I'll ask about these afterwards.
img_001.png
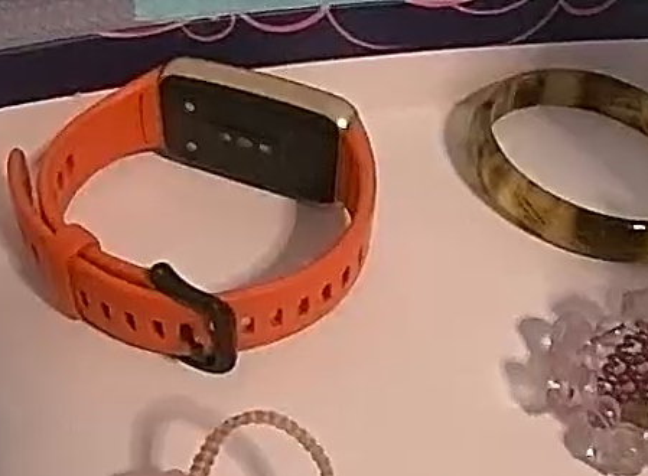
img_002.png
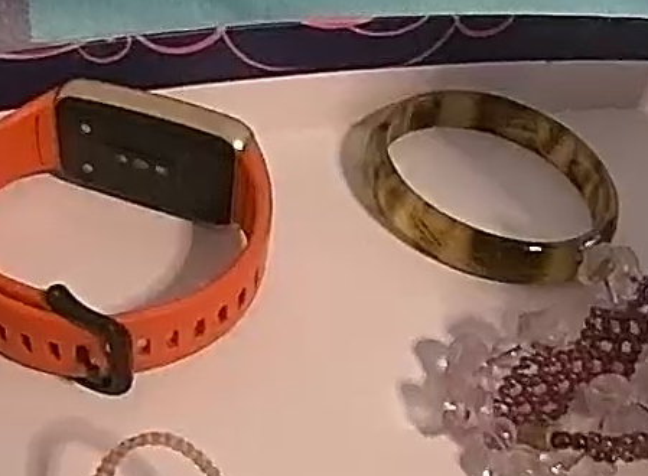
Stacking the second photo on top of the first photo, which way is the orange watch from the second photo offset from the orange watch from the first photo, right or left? Left.
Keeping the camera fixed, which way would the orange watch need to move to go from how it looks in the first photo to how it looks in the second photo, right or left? Left.
